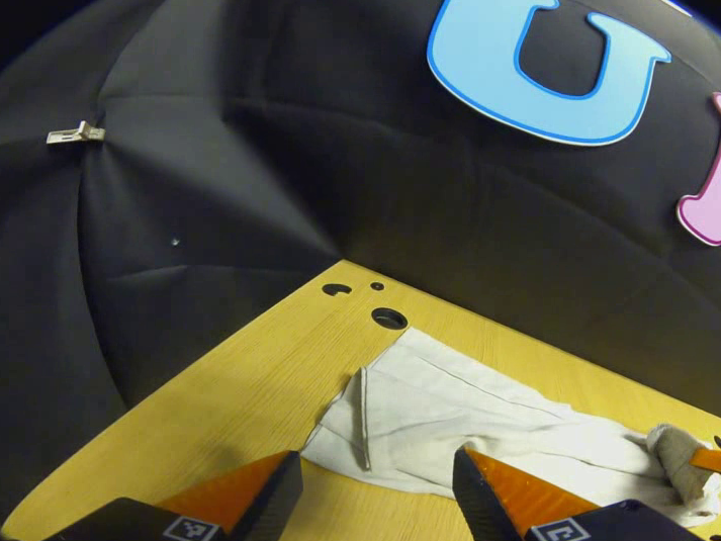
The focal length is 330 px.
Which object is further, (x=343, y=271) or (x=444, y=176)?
(x=343, y=271)

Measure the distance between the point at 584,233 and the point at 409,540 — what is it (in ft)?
1.489

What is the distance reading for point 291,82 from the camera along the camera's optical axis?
39.3cm

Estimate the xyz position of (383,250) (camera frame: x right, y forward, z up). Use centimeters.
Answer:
(3.7, 52.6, 3.8)

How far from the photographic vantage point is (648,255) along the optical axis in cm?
32.5

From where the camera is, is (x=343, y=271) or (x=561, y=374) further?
(x=343, y=271)

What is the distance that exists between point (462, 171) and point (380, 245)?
0.627 feet

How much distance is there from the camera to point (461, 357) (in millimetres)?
393

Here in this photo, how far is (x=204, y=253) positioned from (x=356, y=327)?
0.289m

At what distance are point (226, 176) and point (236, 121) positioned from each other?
0.103 metres

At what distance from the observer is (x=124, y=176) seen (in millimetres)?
395

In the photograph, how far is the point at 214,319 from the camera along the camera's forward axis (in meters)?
0.521

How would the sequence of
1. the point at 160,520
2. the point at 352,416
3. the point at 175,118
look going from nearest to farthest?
the point at 160,520 < the point at 352,416 < the point at 175,118

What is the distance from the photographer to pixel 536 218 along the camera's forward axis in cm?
38.7

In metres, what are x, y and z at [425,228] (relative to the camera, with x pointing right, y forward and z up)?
(0.094, 0.469, 0.073)

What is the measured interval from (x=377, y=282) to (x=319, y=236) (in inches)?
5.29

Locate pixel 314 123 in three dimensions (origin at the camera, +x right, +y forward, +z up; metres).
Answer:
(-0.068, 0.425, 0.244)

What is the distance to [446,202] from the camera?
17.00 inches

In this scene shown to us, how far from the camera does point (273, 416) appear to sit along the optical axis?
0.269m

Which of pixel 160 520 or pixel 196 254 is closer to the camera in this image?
pixel 160 520

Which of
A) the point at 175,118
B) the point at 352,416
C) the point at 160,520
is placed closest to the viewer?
the point at 160,520

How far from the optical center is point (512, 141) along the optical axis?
344 millimetres

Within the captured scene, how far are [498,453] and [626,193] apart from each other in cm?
39.3
